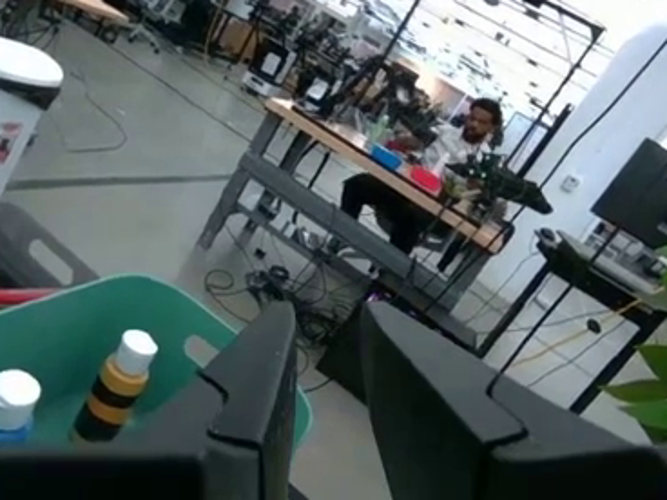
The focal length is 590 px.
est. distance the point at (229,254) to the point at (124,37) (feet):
11.0
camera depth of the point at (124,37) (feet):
17.2
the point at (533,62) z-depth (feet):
12.2
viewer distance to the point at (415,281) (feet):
8.6
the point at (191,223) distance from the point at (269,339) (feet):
10.2
